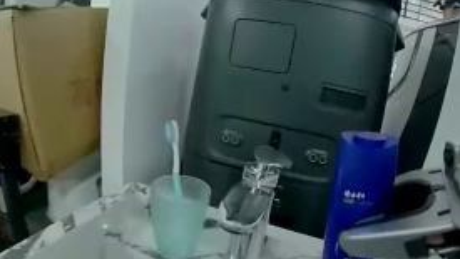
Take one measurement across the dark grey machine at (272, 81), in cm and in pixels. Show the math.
Actual size ≈ 50.7 cm
Opposite edges: (198, 64), (384, 108)
Apparent size = √((384 - 198)² + (108 - 64)²) = 191 px
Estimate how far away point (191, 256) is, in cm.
32.7
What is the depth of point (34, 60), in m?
0.501
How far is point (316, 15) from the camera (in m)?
0.543
